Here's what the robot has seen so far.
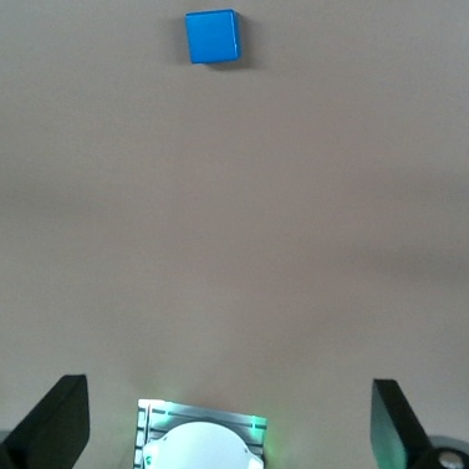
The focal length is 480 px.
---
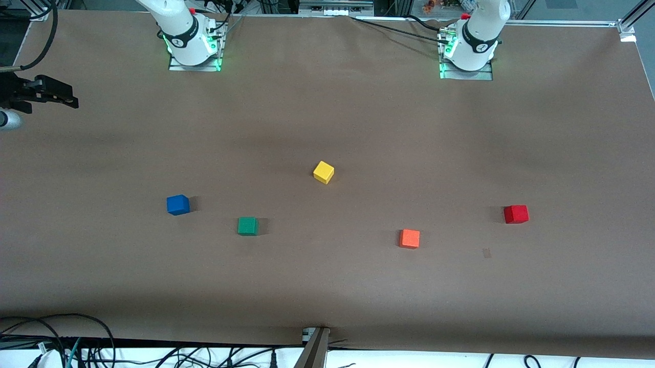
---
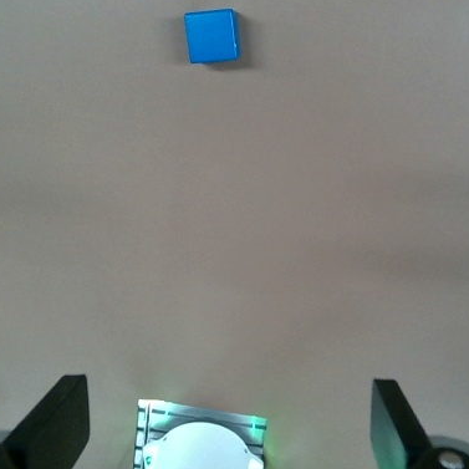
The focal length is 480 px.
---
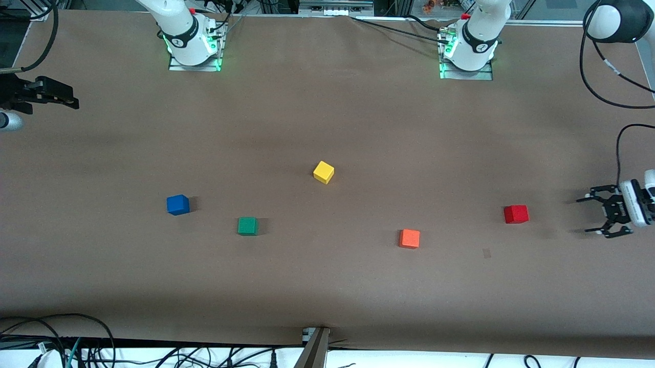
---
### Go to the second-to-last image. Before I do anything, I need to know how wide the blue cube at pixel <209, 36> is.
54 mm

